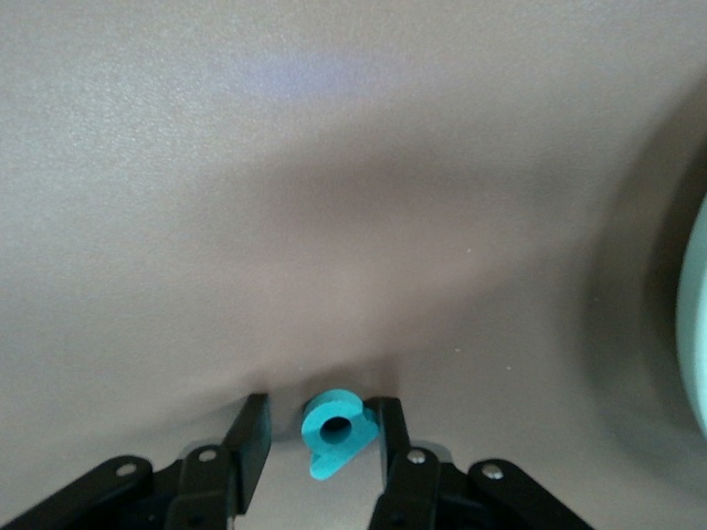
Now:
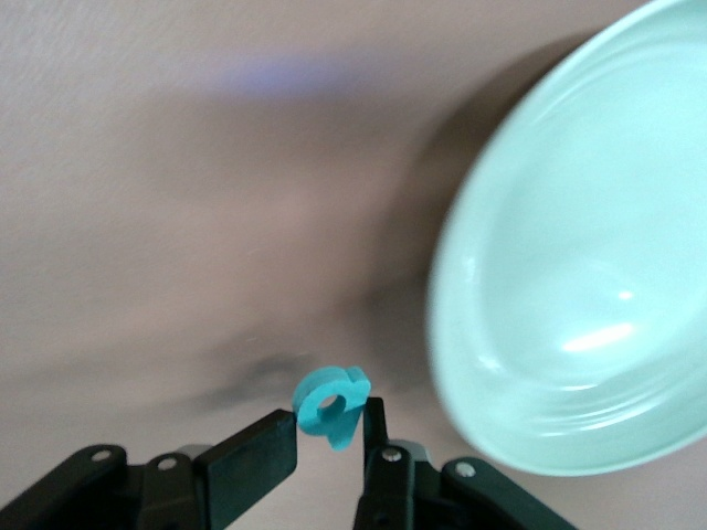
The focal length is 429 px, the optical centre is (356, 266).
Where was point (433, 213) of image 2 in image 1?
[664, 204]
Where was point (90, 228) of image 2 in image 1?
[313, 227]
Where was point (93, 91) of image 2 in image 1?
[333, 89]
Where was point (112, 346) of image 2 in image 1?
[318, 353]
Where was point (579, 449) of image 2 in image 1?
out of view
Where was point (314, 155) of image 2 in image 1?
[539, 144]
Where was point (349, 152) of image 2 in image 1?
[576, 140]
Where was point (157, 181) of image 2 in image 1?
[382, 177]
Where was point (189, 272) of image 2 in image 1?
[403, 273]
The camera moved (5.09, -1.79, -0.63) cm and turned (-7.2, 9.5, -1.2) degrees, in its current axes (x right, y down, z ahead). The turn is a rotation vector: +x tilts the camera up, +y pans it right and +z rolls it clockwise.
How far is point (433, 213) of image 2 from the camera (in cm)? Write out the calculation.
In image 1: (664, 204)
Lens distortion: small
Corrected for the turn = (664, 204) rotated by (7.2, -9.5, 1.2) degrees = (574, 162)
Shift in x = 574 − 433 = 141 px
Pixels from centre = 574 − 356 = 218 px
Depth = (focal length × move right − pixels from centre × move ahead) ÷ shift = (429 × 5.09 − 218 × (-0.63)) ÷ 141 = (2183.61 − (-137.34)) ÷ 141 = 2320.95 ÷ 141 = 16.5 cm
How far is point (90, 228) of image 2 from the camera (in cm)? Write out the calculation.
In image 1: (313, 227)
Lens distortion: small
Corrected for the turn = (313, 227) rotated by (7.2, -9.5, 1.2) degrees = (239, 168)
Shift in x = 239 − 90 = 149 px
Pixels from centre = 239 − 356 = -117 px
Depth = (focal length × move right − pixels from centre × move ahead) ÷ shift = (429 × 5.09 − (-117) × (-0.63)) ÷ 149 = (2183.61 − 73.71) ÷ 149 = 2109.9 ÷ 149 = 14.2 cm
